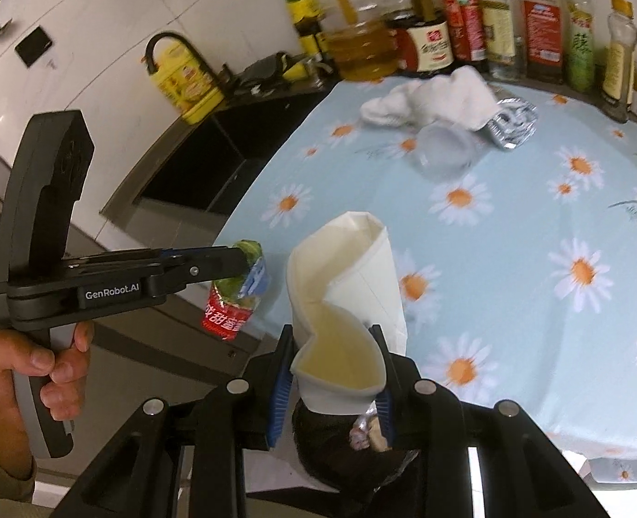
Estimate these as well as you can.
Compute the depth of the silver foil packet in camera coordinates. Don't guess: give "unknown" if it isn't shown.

8 in

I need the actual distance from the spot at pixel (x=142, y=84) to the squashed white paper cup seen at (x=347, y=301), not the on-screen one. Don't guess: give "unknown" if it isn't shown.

32 in

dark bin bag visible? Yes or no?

yes

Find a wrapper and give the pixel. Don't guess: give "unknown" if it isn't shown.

(x=227, y=311)

